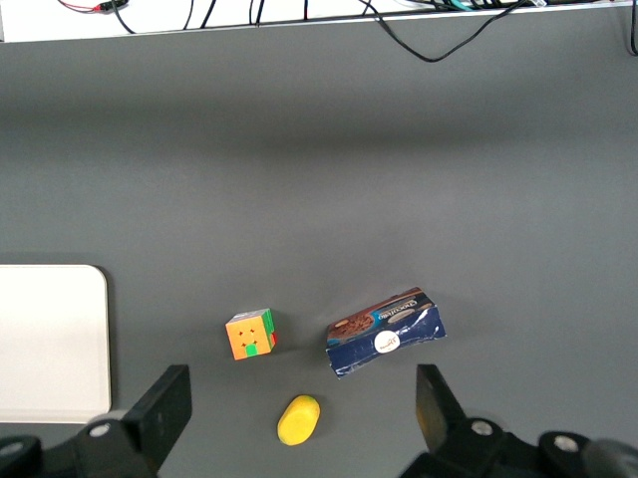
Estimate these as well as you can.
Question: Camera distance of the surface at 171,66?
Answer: approximately 61.1 centimetres

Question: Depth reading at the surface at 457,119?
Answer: approximately 60.3 centimetres

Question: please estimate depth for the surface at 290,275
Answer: approximately 61.9 centimetres

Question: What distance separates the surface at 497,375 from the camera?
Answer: approximately 61.8 centimetres

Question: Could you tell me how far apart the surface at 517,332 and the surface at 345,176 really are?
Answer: approximately 35.8 centimetres

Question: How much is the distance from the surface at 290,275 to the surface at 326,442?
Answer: approximately 27.4 centimetres

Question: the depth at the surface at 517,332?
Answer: approximately 61.3 centimetres

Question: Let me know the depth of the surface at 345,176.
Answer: approximately 61.2 centimetres

